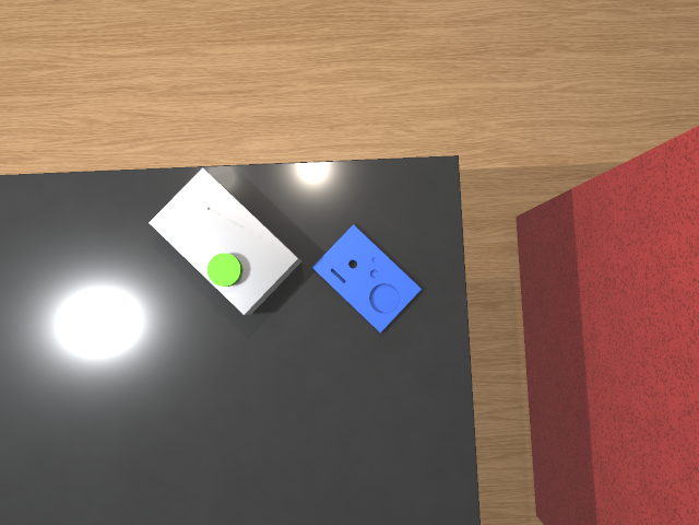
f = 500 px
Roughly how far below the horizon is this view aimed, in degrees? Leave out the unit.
86

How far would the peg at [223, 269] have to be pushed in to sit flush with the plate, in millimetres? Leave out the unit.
16

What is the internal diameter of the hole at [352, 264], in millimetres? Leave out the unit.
14

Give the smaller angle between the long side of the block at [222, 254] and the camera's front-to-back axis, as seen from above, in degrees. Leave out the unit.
46

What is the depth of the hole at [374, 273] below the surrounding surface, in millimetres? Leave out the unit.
6

